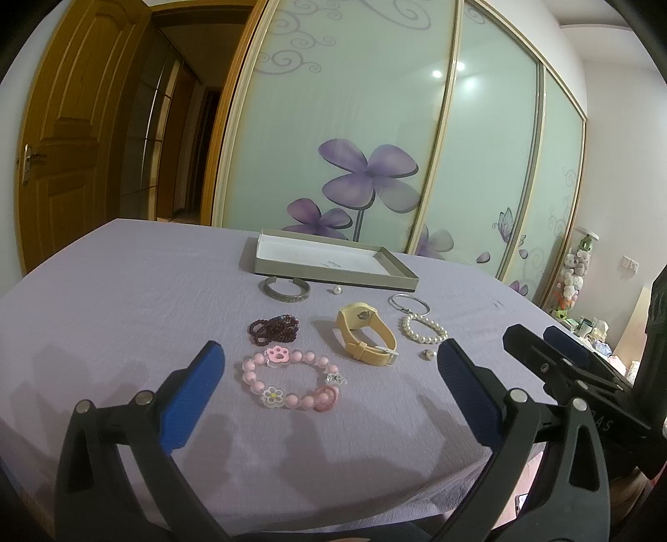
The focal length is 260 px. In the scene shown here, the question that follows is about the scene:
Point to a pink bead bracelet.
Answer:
[292,380]

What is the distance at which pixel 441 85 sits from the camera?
0.828 meters

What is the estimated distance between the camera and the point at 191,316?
0.834 feet

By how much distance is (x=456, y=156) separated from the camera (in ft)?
3.317

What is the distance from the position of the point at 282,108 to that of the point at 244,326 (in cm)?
81.3

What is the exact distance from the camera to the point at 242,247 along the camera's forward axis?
488 millimetres

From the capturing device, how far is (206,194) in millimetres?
800

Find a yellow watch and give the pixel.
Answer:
[367, 336]

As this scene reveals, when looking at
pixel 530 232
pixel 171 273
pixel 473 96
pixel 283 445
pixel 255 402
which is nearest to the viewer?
pixel 283 445

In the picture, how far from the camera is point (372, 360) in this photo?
0.253 meters

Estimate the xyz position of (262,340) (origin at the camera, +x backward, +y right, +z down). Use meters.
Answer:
(-0.253, -0.074, 0.071)

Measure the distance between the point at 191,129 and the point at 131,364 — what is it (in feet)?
12.729

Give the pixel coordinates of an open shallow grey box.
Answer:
(329, 263)

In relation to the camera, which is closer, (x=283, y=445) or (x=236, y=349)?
(x=283, y=445)

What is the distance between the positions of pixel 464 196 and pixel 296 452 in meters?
1.286

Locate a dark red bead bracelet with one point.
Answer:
[273,329]

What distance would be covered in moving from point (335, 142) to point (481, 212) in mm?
868

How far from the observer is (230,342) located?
238 mm

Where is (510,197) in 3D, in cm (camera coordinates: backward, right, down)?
(-120.3, 105.1, -44.1)

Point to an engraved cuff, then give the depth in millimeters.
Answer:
[287,290], 369 millimeters

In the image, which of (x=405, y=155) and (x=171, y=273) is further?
(x=405, y=155)

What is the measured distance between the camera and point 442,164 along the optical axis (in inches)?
39.78
